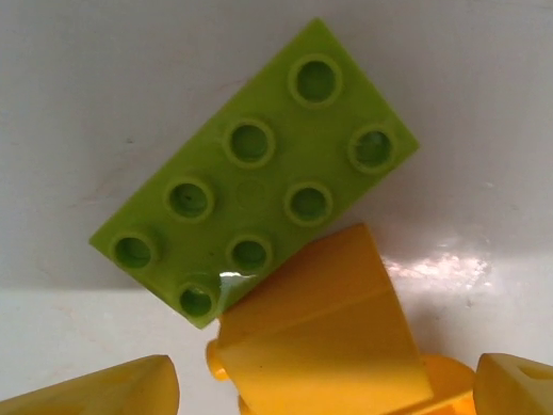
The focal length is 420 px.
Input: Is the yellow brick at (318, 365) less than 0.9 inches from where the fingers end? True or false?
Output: True.
